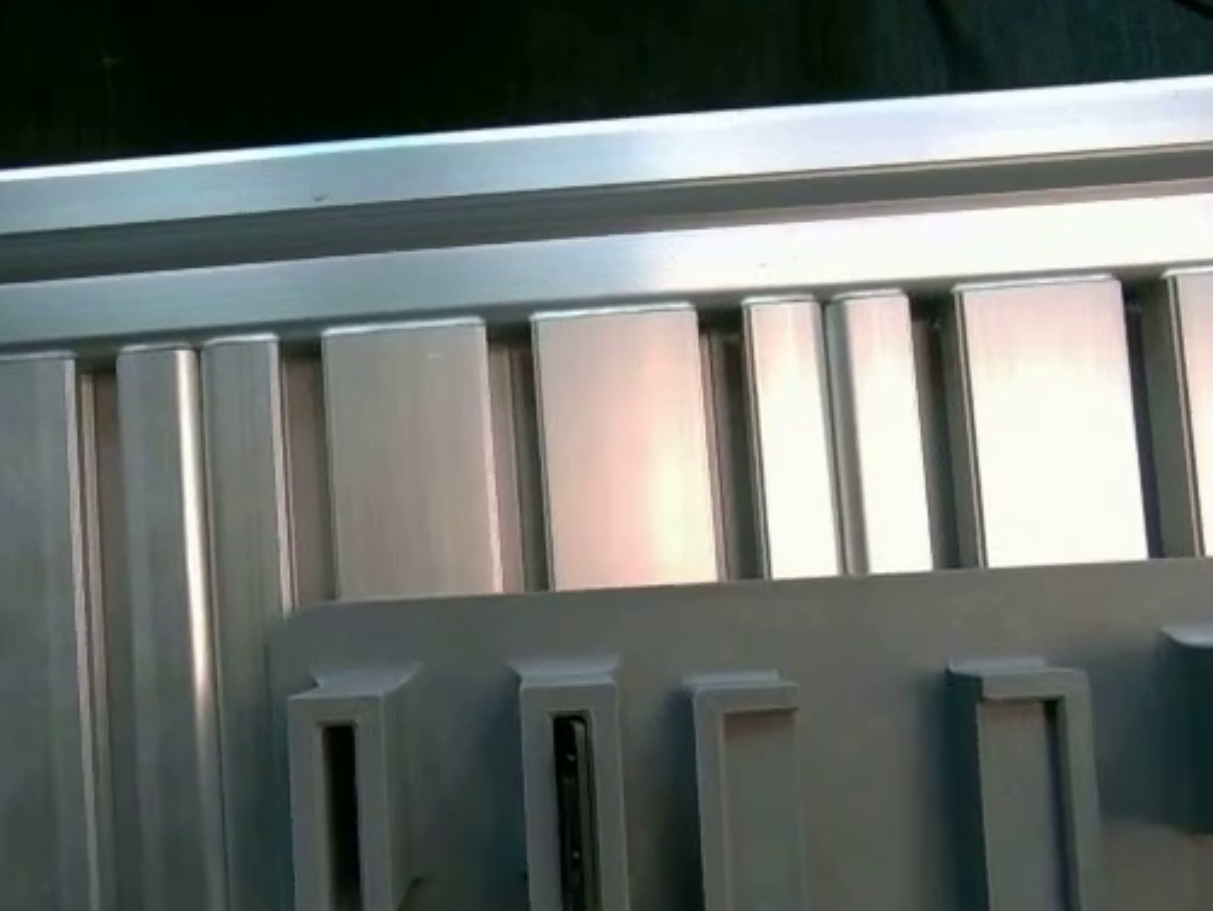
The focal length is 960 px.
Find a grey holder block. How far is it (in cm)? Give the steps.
Position in the image: (1025, 709)
Edges: (982, 851), (1101, 835)
Size in the image = √((1101 − 982)² + (851 − 835)²) = 120 px
Physical size ≈ 1.9 cm
Depth = focal length × physical size ÷ size in the image = 960 × 1.9 ÷ 120 = 15.2 cm
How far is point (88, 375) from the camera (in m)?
0.183
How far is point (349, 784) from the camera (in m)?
0.157
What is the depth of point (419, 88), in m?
0.955
